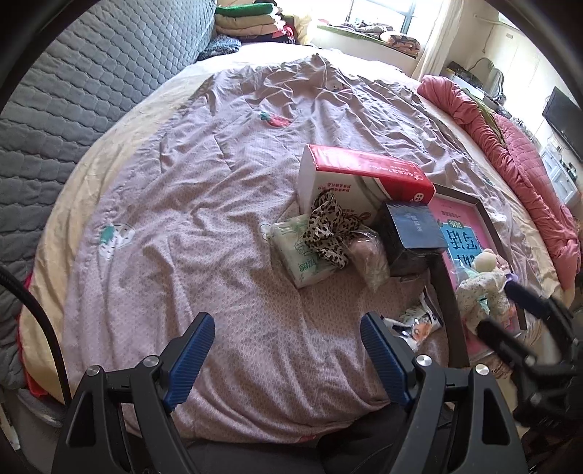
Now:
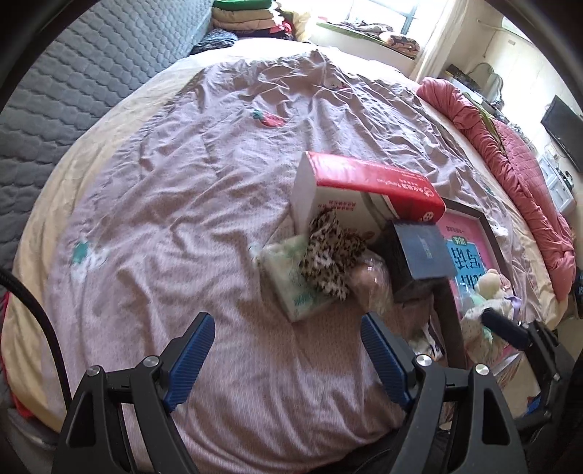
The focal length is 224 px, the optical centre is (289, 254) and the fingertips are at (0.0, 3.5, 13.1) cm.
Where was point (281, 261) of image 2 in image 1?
[288, 235]
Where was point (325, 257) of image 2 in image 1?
[325, 229]
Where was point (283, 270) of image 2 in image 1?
[290, 242]
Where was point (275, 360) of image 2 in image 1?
[283, 320]
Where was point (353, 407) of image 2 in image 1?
[355, 366]
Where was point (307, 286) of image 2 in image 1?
[310, 253]
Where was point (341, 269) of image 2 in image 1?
[340, 241]
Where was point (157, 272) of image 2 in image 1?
[180, 247]
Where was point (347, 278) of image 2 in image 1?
[346, 248]
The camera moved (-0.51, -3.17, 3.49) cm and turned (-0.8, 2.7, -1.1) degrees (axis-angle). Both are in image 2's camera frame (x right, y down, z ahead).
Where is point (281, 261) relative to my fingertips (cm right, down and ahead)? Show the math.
Same point in image 1: (288, 235)
Lens distortion: small
Corrected for the turn = (288, 235) rotated by (0.8, -2.7, 1.1) degrees = (278, 232)
Shift in y = 232 − 261 = -29 px
Pixels from centre = 232 − 254 = -22 px
Depth = (focal length × move down − pixels from centre × move ahead) ÷ shift = (224 × (-3.17) − (-22) × 3.49) ÷ (-29) = (-710.08 − (-76.78)) ÷ (-29) = -633.3 ÷ (-29) = 21.8 cm
Right of the camera = (x − centre x) × depth ÷ focal length = (281 − 289) × 21.8 ÷ 224 = -0.8 cm
Down from the camera = (y − centre y) × depth ÷ focal length = (261 − 254) × 21.8 ÷ 224 = 0.7 cm
From the fingertips = (right, down, depth) − fingertips = (-0.8, 0.7, 21.8) − (0.0, 3.5, 13.1) = (-0.8, -2.8, 8.7) cm
Between the fingers? no
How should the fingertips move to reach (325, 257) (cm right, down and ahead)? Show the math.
Same point in image 1: (325, 229)
Lens distortion: small
Corrected for the turn = (325, 229) rotated by (0.8, -2.7, 1.1) degrees = (315, 227)
Shift in y = 227 − 257 = -30 px
Pixels from centre = 227 − 254 = -27 px
Depth = (focal length × move down − pixels from centre × move ahead) ÷ shift = (224 × (-3.17) − (-27) × 3.49) ÷ (-30) = (-710.08 − (-94.23)) ÷ (-30) = -615.85 ÷ (-30) = 20.5 cm
Right of the camera = (x − centre x) × depth ÷ focal length = (325 − 289) × 20.5 ÷ 224 = 3.3 cm
Down from the camera = (y − centre y) × depth ÷ focal length = (257 − 254) × 20.5 ÷ 224 = 0.3 cm
From the fingertips = (right, down, depth) − fingertips = (3.3, 0.3, 20.5) − (0.0, 3.5, 13.1) = (3.3, -3.2, 7.4) cm
Between the fingers? no
